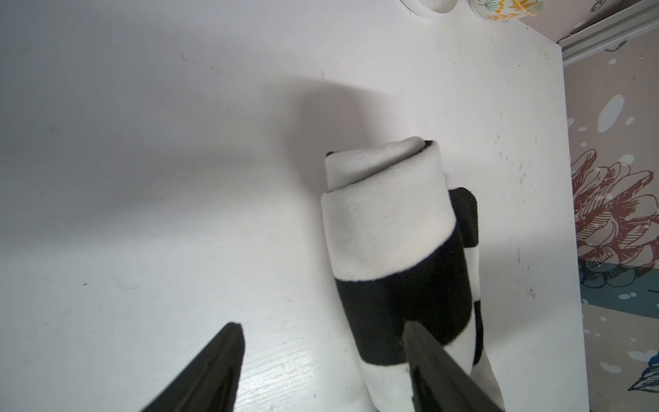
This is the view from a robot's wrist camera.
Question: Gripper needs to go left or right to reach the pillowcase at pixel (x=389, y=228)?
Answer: right

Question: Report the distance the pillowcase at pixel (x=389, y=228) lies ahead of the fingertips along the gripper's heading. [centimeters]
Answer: 5.0

